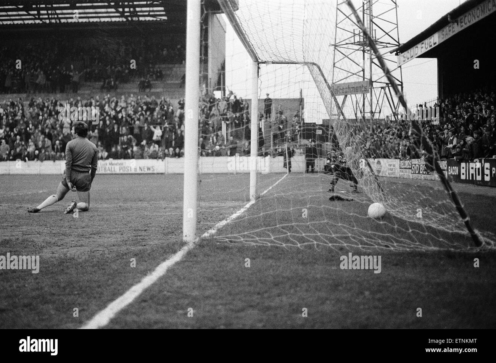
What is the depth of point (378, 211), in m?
6.488
